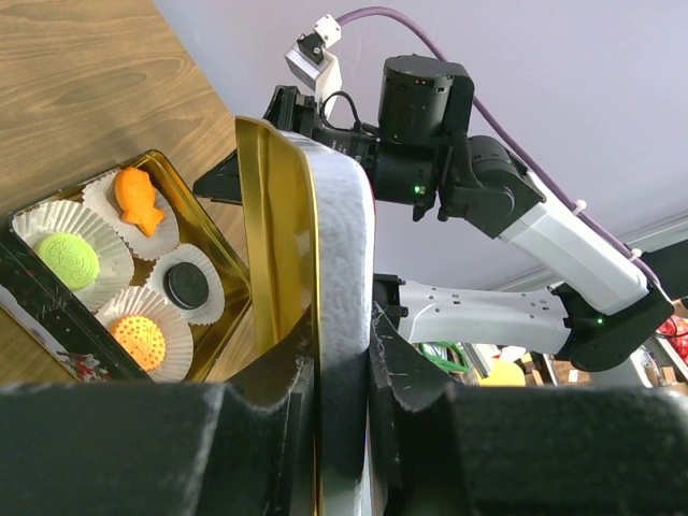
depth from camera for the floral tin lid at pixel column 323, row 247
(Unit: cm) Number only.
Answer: 9.5
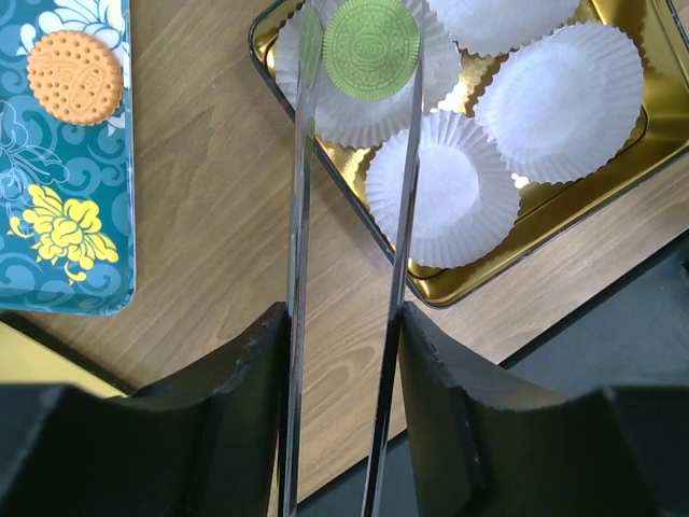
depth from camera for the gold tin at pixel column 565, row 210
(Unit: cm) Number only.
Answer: 23.5
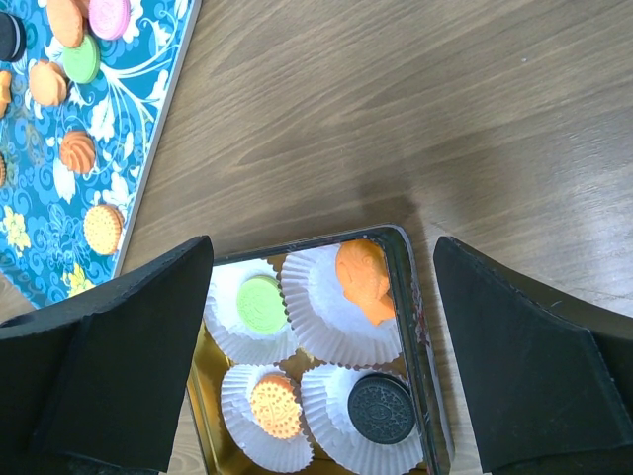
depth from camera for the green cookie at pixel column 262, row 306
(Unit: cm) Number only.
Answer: 28.1
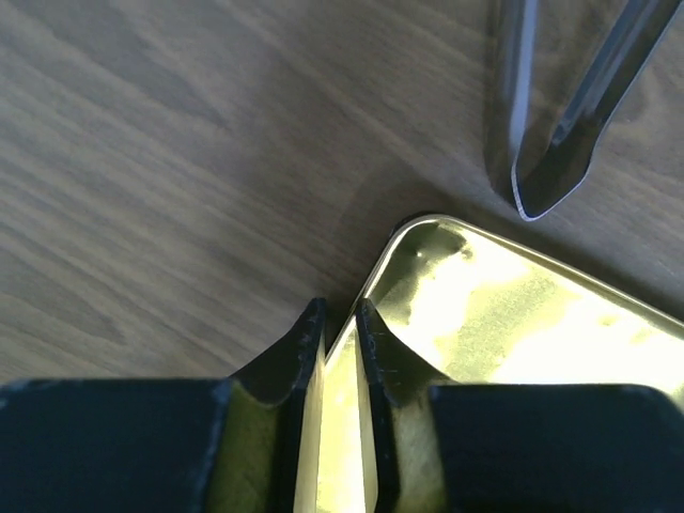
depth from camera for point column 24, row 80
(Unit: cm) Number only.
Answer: 12.5
